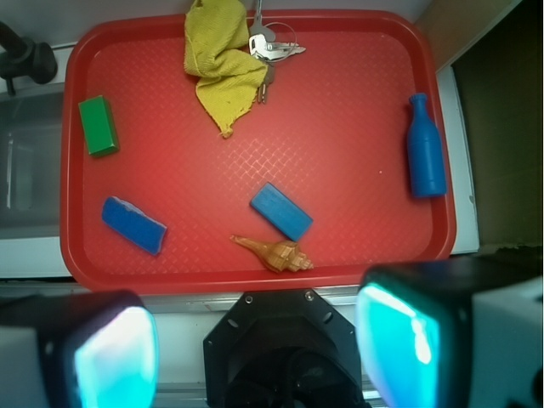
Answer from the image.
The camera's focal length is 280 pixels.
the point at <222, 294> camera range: 28.7 cm.
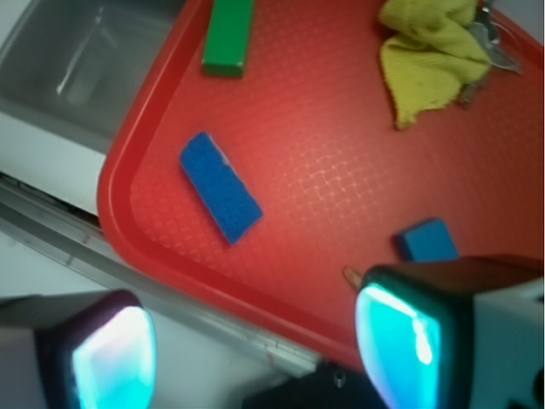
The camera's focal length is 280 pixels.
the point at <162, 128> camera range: 19.5 cm.
